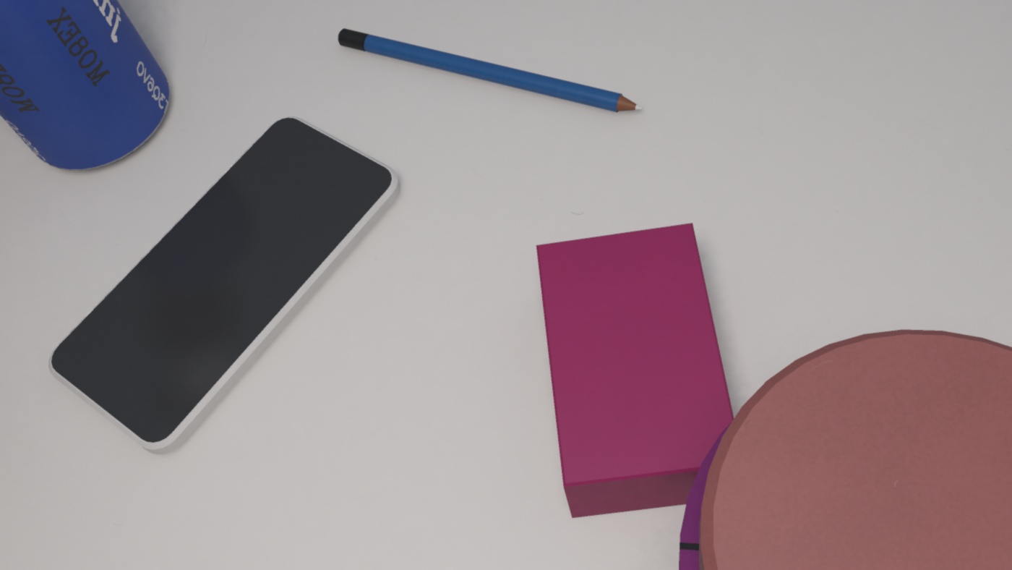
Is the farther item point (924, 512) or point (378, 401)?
point (378, 401)

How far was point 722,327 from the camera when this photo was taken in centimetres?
35.3

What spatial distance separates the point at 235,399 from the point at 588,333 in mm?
136

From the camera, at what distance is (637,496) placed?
1.023 feet

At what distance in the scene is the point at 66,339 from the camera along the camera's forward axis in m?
0.380

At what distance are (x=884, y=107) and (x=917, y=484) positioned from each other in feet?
0.856

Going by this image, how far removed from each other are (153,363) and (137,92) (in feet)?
0.400

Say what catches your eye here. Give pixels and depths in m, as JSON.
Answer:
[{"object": "box", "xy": [632, 367], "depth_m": 0.314}]

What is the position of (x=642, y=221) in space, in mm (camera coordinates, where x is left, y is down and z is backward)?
(-52, -24, -380)

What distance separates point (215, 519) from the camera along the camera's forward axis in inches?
13.53

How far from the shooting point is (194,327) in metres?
0.375

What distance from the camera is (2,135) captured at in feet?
1.478

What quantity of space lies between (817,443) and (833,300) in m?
0.194

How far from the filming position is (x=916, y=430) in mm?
169

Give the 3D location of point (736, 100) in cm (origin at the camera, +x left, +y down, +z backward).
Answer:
(-9.4, -7.5, -40.3)

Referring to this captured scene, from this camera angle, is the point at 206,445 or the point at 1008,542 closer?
the point at 1008,542

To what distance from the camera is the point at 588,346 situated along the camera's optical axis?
320mm

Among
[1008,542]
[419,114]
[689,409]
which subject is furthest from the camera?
[419,114]
